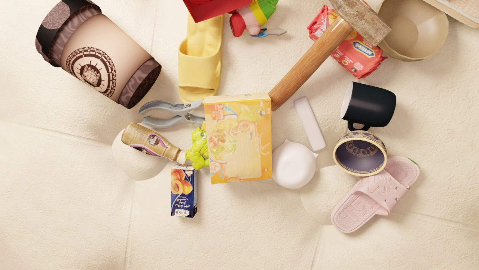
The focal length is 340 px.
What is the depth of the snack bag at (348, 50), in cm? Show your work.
Edges: (314, 17), (376, 69)
Real size: about 17.3 cm
Apparent size = sqrt((376 - 314)^2 + (69 - 17)^2) = 81 px
Distance = focal length * real size / apparent size = 340 * 17.3 / 81 = 72.6 cm
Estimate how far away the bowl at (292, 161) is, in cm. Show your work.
Edges: (287, 139), (287, 188)
Real size: about 11.6 cm
Apparent size = 188 - 139 = 49 px
Distance = focal length * real size / apparent size = 340 * 11.6 / 49 = 80.5 cm
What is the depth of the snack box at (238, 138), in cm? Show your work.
Edges: (238, 94), (237, 181)
Real size: about 19.9 cm
Apparent size = sqrt((238 - 237)^2 + (181 - 94)^2) = 87 px
Distance = focal length * real size / apparent size = 340 * 19.9 / 87 = 77.8 cm
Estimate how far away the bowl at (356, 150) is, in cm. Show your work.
Edges: (332, 153), (387, 153)
Real size: about 12.2 cm
Apparent size = 387 - 332 = 55 px
Distance = focal length * real size / apparent size = 340 * 12.2 / 55 = 75.4 cm
